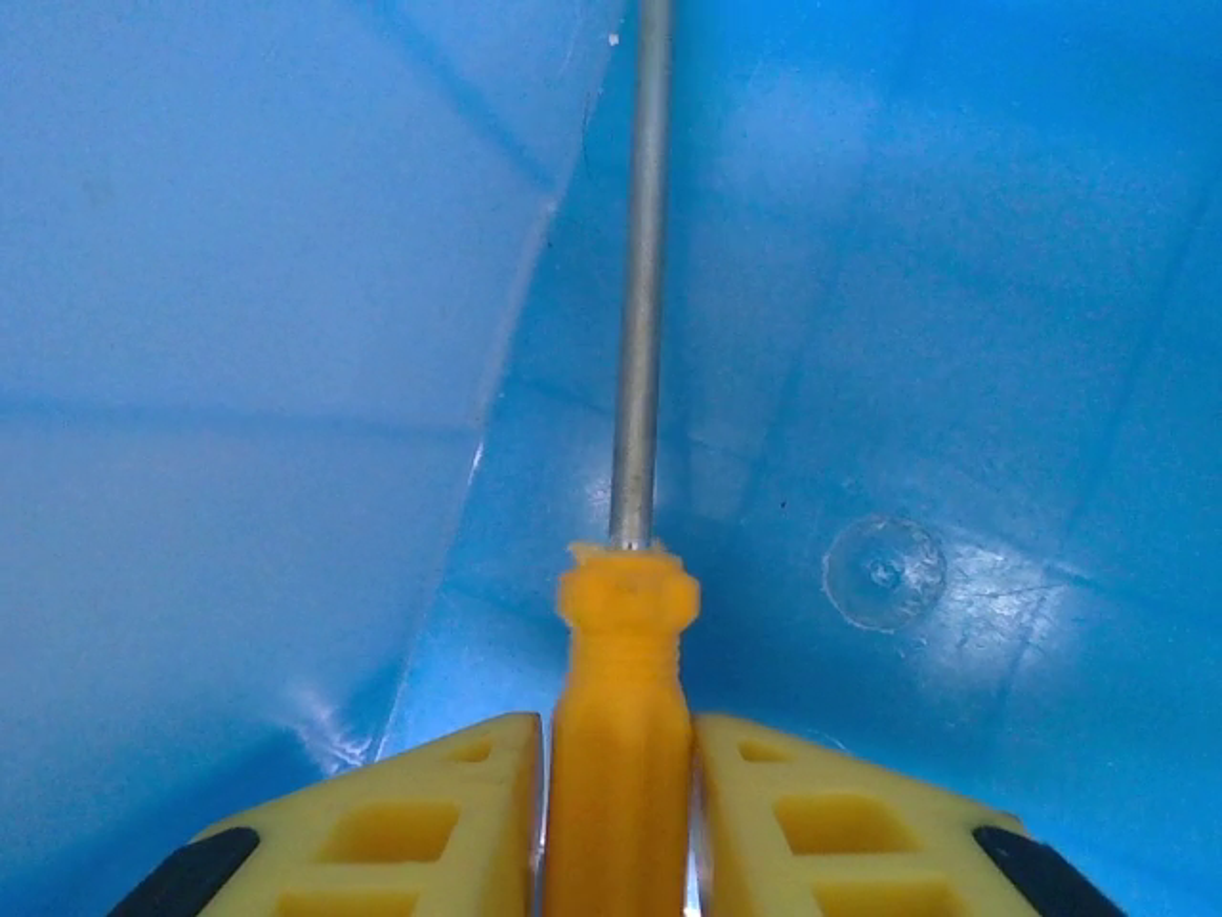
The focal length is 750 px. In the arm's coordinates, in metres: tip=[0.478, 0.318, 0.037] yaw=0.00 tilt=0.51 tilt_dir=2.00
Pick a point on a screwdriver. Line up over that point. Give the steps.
Screwdriver: at (625, 765)
Where the gripper would land: (616, 750)
Error right in the picture ~ 0.005 m
Error up in the picture ~ 0.004 m
Picture right, in the arm's axes = (cos(yaw), sin(yaw)) = (cos(0.00), sin(0.00)) = (1.000, 0.000)
Picture up, in the arm's axes = (-sin(yaw), cos(yaw)) = (0.000, 1.000)
Move = error right * picture right + error up * picture up = 0.005 * (1.000, 0.000) + 0.004 * (0.000, 1.000) = (0.005, 0.004) m
Goal = tip + move = (0.478, 0.318) + (0.005, 0.004) = (0.483, 0.322) m
Length of the move = sqrt(0.005**2 + 0.004**2) = 0.006 m
Already lined up (within 0.02 m)? 0.006 < 0.02, so yes
